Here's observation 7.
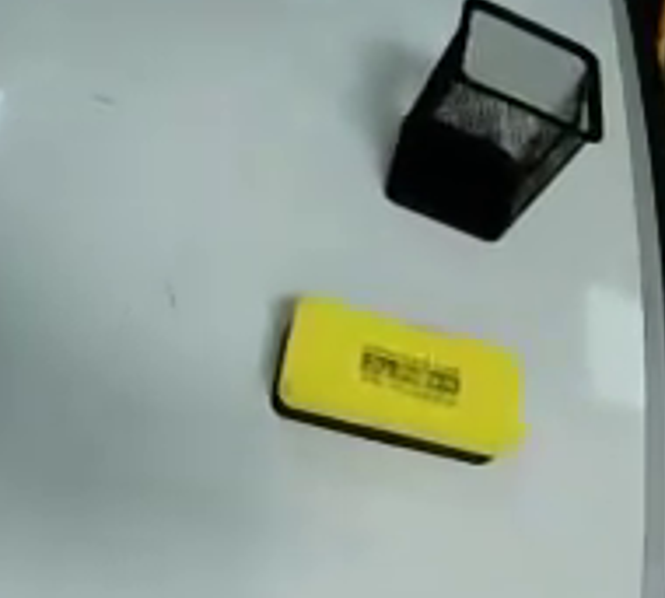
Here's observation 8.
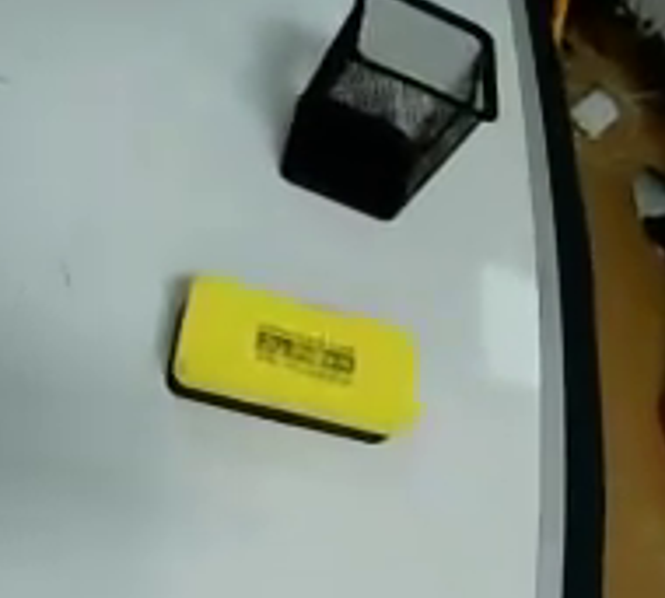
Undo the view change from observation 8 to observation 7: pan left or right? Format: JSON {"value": "right"}
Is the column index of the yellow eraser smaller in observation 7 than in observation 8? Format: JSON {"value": "no"}
